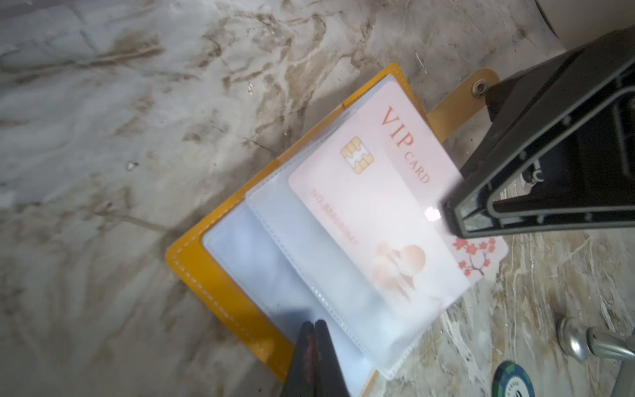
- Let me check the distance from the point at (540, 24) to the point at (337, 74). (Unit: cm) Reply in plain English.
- roughly 36.4 centimeters
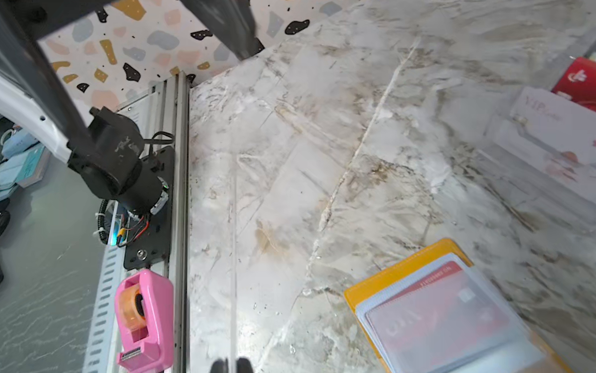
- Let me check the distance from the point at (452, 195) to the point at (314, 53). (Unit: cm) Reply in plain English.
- roughly 30.8 centimeters
